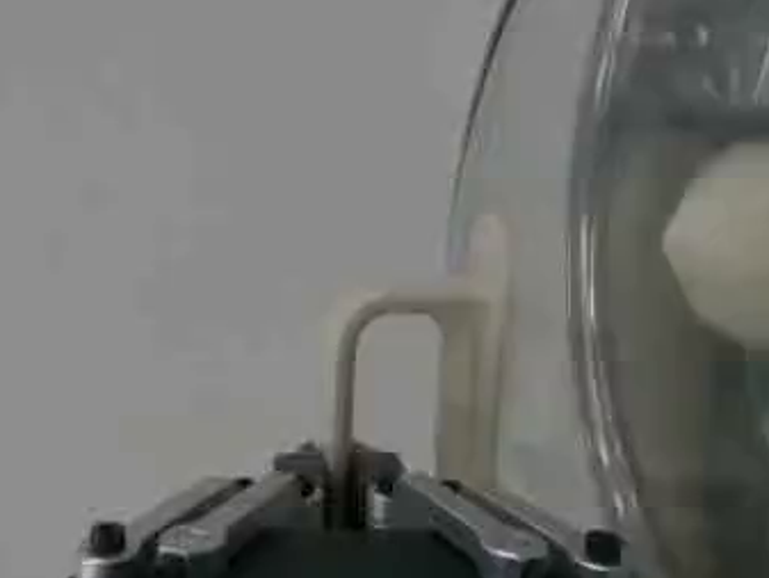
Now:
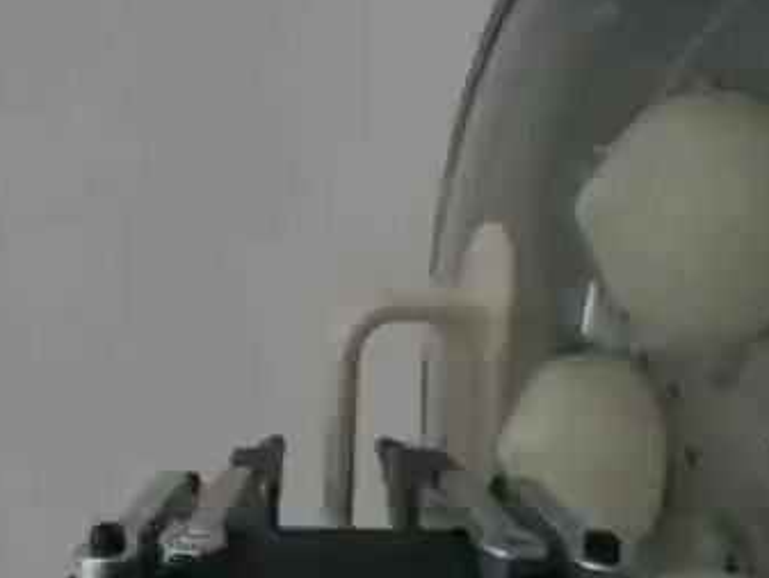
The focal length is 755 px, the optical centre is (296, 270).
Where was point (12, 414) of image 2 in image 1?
[111, 278]
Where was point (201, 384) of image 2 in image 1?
[302, 255]
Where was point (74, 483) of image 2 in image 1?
[170, 351]
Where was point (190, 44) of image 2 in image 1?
out of view
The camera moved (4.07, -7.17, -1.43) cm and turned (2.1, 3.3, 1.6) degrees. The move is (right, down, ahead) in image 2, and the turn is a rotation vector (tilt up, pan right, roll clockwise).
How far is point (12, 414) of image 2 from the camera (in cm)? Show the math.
Same point in image 1: (111, 278)
Lens distortion: small
With the camera's turn undone = (111, 278) rotated by (-2.1, -3.3, -1.6) degrees = (65, 312)
Parallax in y = 312 - 414 = -102 px
Pixels from centre = 312 - 270 = 42 px
Depth = (focal length * move down - pixels from centre * move ahead) / parallax = (755 * (-7.17) - 42 * (-1.43)) / (-102) = (-5413.35 - (-60.06)) / (-102) = -5353.29 / (-102) = 52.5 cm
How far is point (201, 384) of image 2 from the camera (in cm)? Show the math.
Same point in image 1: (302, 255)
Lens distortion: small
With the camera's turn undone = (302, 255) rotated by (-2.1, -3.3, -1.6) degrees = (258, 283)
Parallax in y = 283 - 384 = -101 px
Pixels from centre = 283 - 270 = 13 px
Depth = (focal length * move down - pixels from centre * move ahead) / parallax = (755 * (-7.17) - 13 * (-1.43)) / (-101) = (-5413.35 - (-18.59)) / (-101) = -5394.76 / (-101) = 53.4 cm
